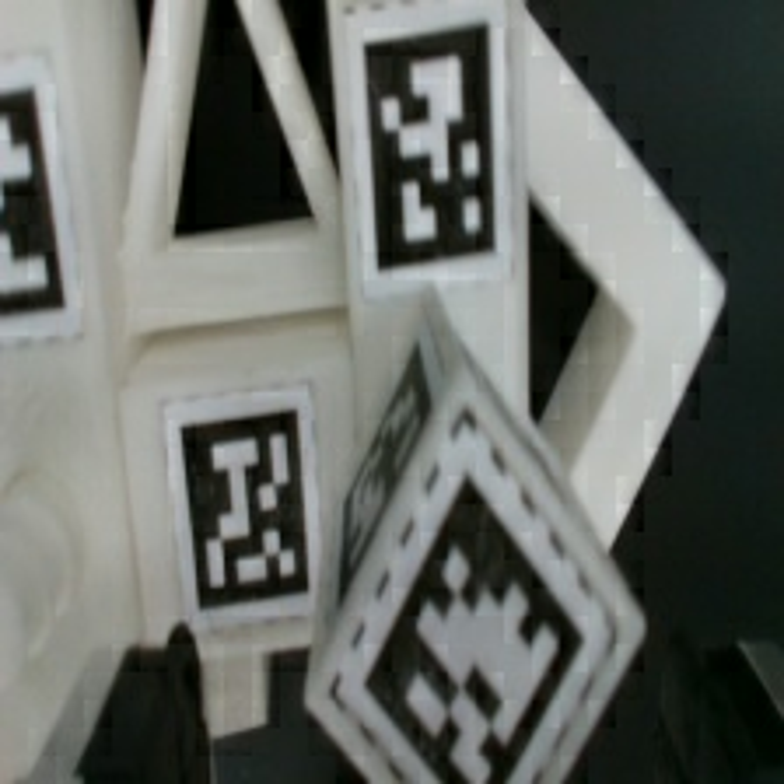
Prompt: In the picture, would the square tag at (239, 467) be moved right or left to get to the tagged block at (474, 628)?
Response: right

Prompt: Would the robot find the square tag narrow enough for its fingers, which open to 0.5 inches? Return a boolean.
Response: False

